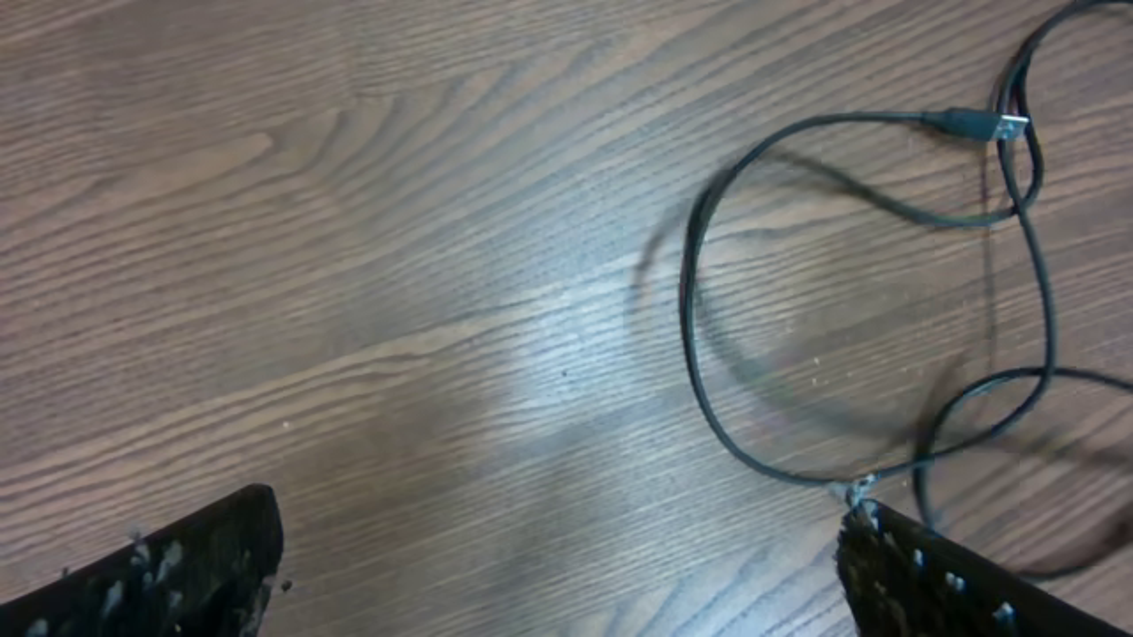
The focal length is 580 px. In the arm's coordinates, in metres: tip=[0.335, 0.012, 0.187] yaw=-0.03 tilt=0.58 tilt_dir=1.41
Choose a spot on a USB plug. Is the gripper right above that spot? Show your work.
USB plug: pixel (962, 122)
Going straight down, the gripper lands at: (534, 433)
Error right in the image: about 0.233 m
Error up in the image: about 0.170 m
Image right, in the arm's axes = (cos(yaw), sin(yaw)) = (cos(-0.03), sin(-0.03)) = (1.000, -0.030)
Image up, in the arm's axes = (-sin(yaw), cos(yaw)) = (0.030, 1.000)
Move = error right * image right + error up * image up = 0.233 * (1.000, -0.030) + 0.170 * (0.030, 1.000) = (0.238, 0.163) m
Target = tip + move = (0.335, 0.012) + (0.238, 0.163) = (0.573, 0.175) m
Distance to move = sqrt(0.238^2 + 0.163^2) = 0.288 m
Lined up (within 0.02 m)? 0.288 >= 0.02, so no
